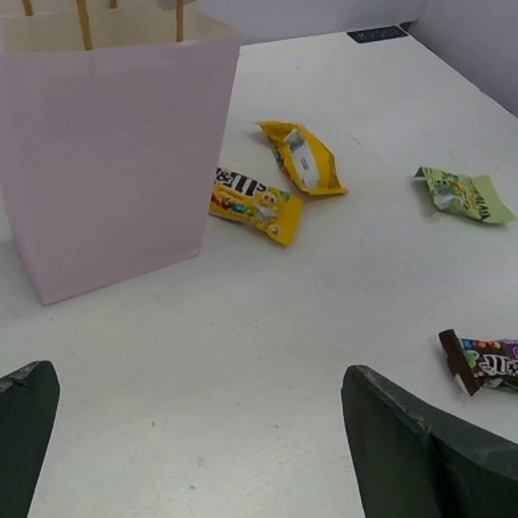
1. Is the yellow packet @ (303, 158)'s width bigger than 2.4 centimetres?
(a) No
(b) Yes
(b)
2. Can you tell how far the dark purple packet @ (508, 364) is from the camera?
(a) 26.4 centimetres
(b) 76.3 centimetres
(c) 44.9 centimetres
(c)
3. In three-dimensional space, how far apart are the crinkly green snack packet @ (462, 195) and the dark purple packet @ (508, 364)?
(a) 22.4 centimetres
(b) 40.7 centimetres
(a)
